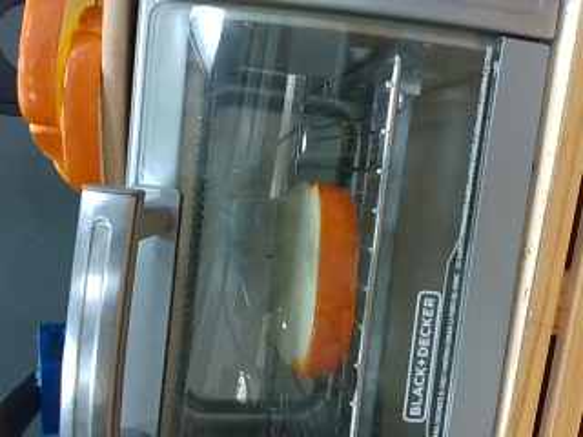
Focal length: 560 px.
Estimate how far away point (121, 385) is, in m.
0.21
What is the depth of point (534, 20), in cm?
24.2
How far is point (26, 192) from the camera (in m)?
0.57
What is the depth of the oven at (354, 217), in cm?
23.5
